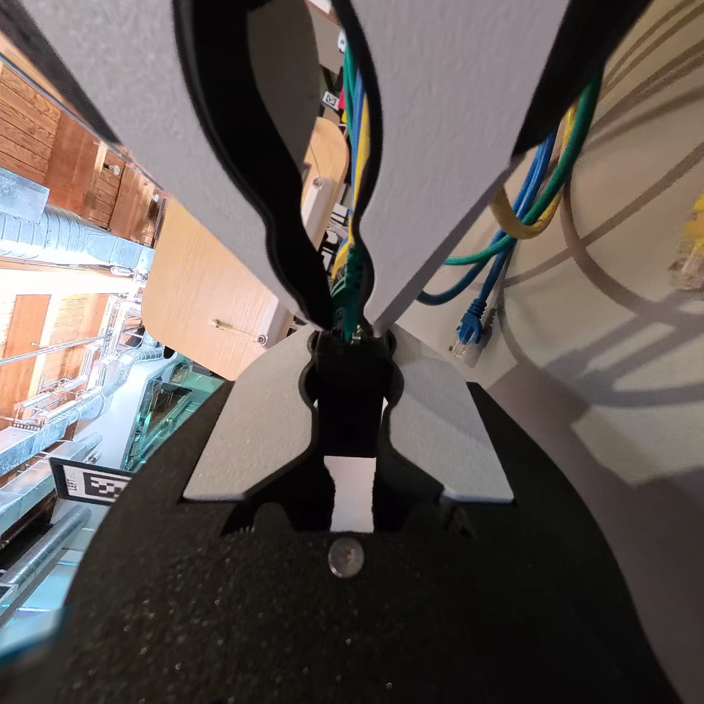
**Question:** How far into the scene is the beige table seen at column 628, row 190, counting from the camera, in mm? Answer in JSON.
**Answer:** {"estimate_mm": 132}

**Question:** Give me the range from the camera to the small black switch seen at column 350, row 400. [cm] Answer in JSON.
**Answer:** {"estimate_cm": 10.1}

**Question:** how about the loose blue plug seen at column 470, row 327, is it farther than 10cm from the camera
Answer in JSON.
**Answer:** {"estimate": true}

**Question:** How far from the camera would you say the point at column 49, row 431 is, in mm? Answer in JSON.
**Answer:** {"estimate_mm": 3509}

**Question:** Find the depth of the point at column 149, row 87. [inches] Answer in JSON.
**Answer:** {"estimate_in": 1.6}

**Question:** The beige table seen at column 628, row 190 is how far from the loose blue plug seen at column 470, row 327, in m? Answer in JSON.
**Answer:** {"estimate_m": 0.092}

